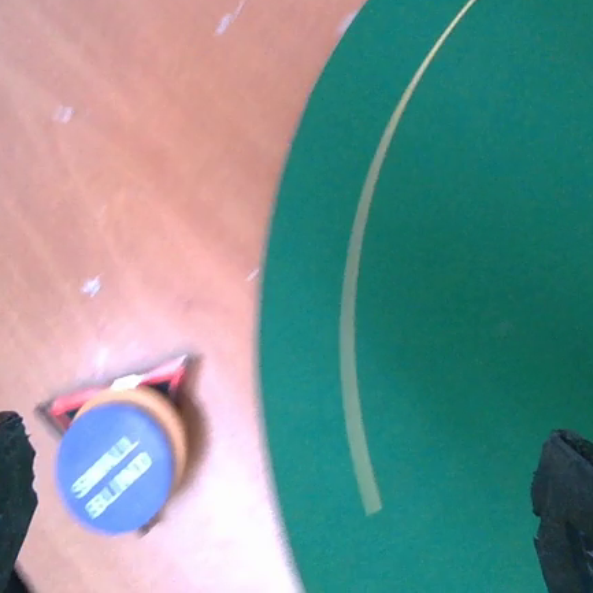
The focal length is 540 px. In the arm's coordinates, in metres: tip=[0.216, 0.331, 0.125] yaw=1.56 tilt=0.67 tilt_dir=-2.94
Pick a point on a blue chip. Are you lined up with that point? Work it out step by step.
Blue chip: pixel (114, 462)
Going straight down, the gripper lands at: (339, 395)
Error right in the picture ≈ -0.084 m
Error up in the picture ≈ -0.024 m
Picture right, in the arm's axes = (cos(yaw), sin(yaw)) = (cos(1.56), sin(1.56)) = (0.011, 1.000)
Picture up, in the arm's axes = (-sin(yaw), cos(yaw)) = (-1.000, 0.011)
Move = error right * picture right + error up * picture up = -0.084 * (0.011, 1.000) + (-0.024) * (-1.000, 0.011) = (0.023, -0.084) m
Target = tip + move = (0.216, 0.331) + (0.023, -0.084) = (0.239, 0.247) m
Length of the move = sqrt(0.023^2 + (-0.084)^2) = 0.087 m
Lined up (within 0.02 m)? 0.087 >= 0.02, so no
